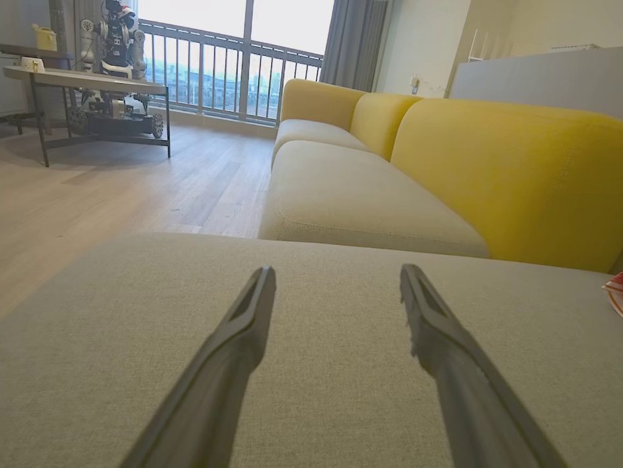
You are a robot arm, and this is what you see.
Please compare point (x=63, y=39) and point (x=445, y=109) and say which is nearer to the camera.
point (x=445, y=109)

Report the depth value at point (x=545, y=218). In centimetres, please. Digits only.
69.0

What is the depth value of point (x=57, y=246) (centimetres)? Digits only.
110.0

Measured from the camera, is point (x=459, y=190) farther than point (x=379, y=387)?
Yep

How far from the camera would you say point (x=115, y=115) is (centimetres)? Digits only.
245.9

